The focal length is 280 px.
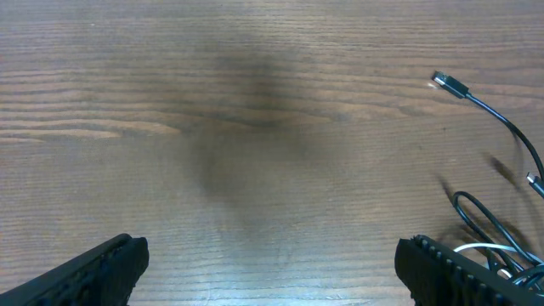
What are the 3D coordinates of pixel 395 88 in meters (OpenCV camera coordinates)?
(0.139, -0.074, 0.315)

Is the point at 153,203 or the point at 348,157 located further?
the point at 348,157

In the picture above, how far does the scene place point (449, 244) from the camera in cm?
27.8

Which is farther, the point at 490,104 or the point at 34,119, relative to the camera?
the point at 490,104

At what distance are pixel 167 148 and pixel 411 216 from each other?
10.23 inches

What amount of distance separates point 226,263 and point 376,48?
0.290 m

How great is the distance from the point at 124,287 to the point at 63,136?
267 millimetres

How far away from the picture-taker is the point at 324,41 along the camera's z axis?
0.324 metres

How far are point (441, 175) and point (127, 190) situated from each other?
12.78 inches

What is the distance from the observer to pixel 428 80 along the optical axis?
0.321 metres

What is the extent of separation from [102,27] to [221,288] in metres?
0.310

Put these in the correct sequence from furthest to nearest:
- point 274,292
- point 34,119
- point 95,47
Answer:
1. point 95,47
2. point 34,119
3. point 274,292

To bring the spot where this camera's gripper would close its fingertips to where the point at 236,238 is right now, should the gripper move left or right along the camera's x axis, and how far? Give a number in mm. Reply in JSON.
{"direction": "left", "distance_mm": 35}

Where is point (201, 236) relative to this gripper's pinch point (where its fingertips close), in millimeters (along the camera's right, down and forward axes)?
(-68, 46, 169)

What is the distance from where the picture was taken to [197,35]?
315mm

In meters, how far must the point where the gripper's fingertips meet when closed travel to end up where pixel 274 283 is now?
0.186

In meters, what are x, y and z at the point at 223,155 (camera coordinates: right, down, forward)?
(-0.052, 0.002, 0.284)

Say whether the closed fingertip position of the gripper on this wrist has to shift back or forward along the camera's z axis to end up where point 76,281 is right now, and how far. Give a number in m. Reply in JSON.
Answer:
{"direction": "back", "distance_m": 0.032}

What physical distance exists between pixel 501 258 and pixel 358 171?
169mm

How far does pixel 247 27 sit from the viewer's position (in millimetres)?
322

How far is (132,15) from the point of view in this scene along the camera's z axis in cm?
31.6

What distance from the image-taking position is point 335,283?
26.2 centimetres

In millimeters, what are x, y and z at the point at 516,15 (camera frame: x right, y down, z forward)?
(311, -177, 352)

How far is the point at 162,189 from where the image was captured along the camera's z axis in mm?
272

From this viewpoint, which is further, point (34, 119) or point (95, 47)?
point (95, 47)

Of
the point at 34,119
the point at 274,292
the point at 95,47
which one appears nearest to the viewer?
the point at 274,292

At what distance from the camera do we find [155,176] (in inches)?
10.82
